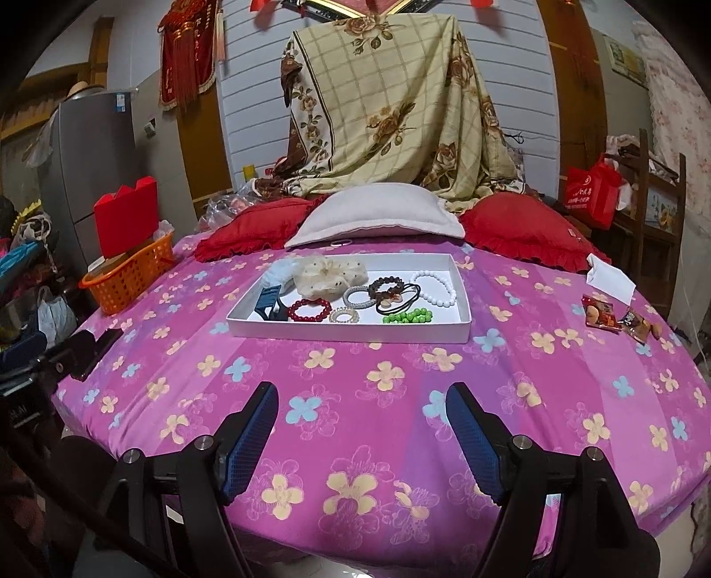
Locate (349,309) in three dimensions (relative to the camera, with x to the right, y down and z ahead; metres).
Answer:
(-0.012, -0.010, 0.398)

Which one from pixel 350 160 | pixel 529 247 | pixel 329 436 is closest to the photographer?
pixel 329 436

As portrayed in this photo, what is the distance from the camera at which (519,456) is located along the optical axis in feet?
0.21

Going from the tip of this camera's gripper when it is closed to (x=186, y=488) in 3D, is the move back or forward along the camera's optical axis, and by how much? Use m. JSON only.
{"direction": "back", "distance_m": 0.079}

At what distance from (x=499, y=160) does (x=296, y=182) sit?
86.3cm

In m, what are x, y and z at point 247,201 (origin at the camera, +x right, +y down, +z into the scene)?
(-0.460, -0.477, 1.004)

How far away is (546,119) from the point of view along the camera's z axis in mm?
830

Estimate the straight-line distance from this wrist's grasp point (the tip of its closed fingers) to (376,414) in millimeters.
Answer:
138

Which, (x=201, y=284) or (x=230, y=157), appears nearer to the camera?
(x=201, y=284)

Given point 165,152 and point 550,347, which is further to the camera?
point 165,152

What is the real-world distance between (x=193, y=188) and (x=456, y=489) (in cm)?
182.0

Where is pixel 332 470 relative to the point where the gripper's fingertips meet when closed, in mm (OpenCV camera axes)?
(-23, 96, 79)

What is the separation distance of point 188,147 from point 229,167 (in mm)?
353

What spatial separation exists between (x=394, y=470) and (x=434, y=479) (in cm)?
3.5

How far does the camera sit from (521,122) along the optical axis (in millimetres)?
886

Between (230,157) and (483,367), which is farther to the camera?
(230,157)

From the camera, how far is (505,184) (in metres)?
0.97

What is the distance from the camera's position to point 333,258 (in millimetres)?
495

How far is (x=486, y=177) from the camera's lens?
994 mm

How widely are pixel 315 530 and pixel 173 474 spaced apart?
161mm

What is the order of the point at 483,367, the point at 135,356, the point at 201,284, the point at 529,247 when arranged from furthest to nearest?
1. the point at 201,284
2. the point at 529,247
3. the point at 135,356
4. the point at 483,367

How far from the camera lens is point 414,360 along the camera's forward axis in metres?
0.31

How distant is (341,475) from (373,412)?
0.07 meters

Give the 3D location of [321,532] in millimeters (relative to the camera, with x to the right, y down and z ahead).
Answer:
(-28, 166, 160)

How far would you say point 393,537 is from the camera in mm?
153

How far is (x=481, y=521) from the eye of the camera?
0.15 metres

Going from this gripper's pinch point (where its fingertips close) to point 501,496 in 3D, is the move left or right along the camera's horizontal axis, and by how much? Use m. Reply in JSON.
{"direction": "right", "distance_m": 0.039}
